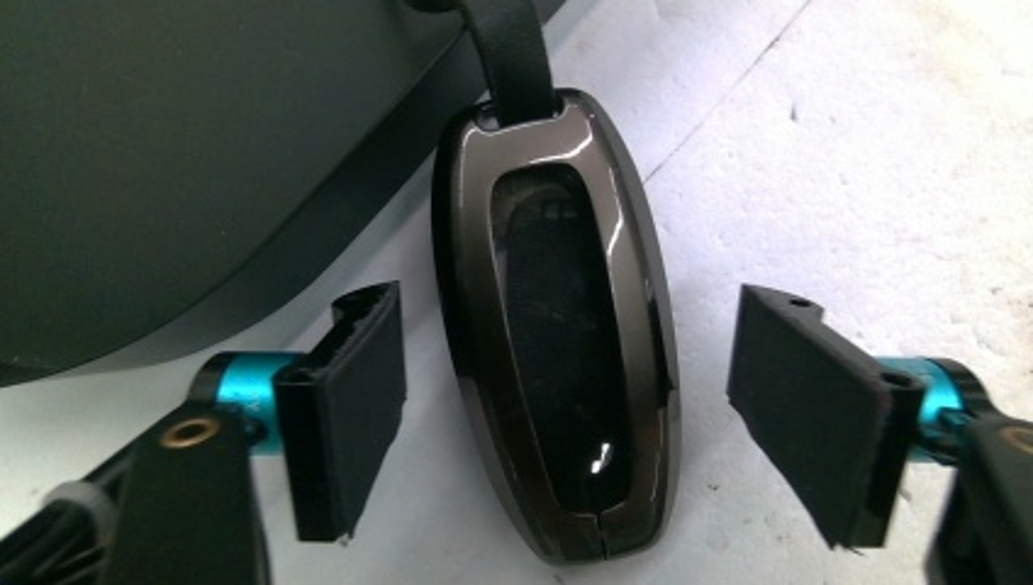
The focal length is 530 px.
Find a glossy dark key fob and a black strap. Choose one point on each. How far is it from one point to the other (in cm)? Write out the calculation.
Glossy dark key fob: at (546, 249), depth ≈ 8.6 cm
Black strap: at (503, 25), depth ≈ 8.4 cm
Offset across the image ≈ 3.7 cm
Depth offset = 8.6 - 8.4 = 0.2 cm
Distance = √(offset across the image² + depth offset²) = √(3.7² + 0.2²) = 3.7 cm
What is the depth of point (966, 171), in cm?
11.4
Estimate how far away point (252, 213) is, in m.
0.116
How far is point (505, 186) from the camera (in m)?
0.092
